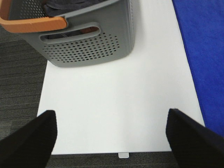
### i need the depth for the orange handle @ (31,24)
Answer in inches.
11.5 inches

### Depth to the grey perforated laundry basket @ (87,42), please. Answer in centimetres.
36.0 centimetres

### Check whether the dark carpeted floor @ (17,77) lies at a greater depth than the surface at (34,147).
yes

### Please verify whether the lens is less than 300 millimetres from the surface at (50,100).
no

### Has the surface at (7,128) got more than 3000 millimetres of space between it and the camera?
no

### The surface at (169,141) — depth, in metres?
0.116 metres

